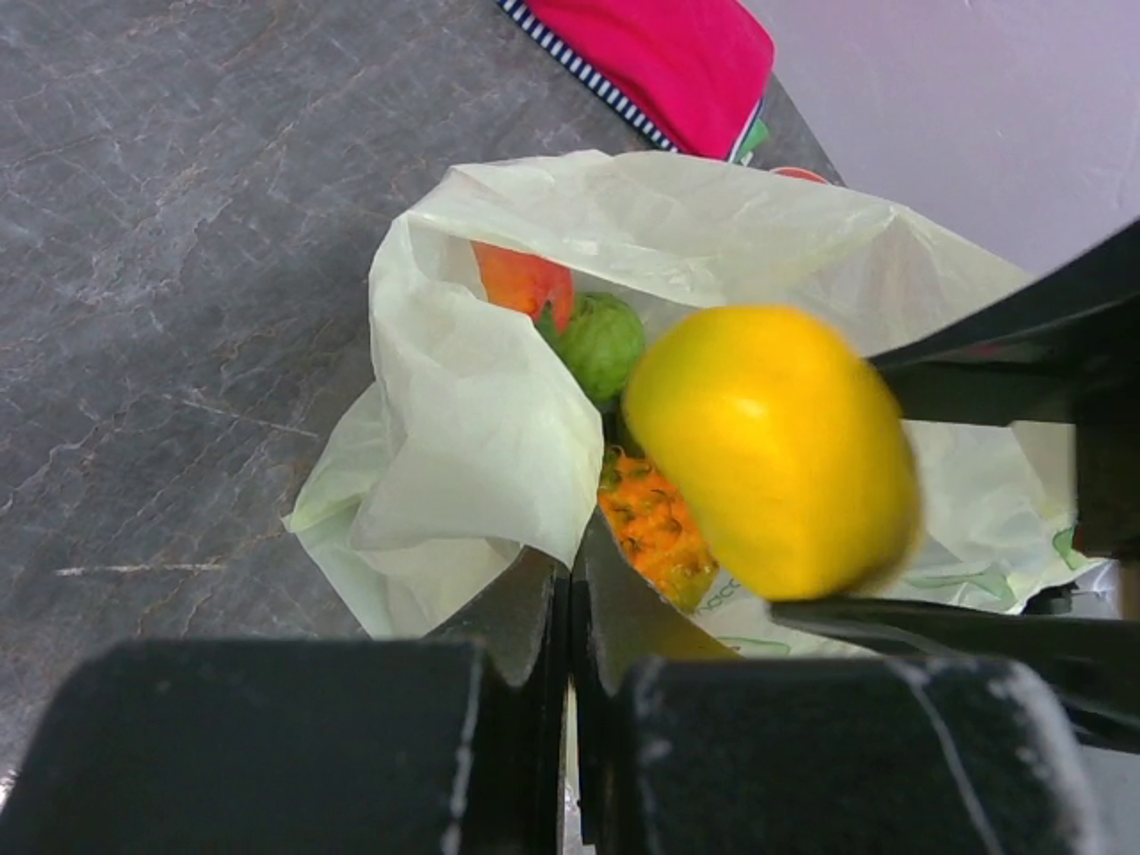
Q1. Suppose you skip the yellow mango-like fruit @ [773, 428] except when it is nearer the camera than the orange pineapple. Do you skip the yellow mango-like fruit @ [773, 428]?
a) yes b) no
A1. b

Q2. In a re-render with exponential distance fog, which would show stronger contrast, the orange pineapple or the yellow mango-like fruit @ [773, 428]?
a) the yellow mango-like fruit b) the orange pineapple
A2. a

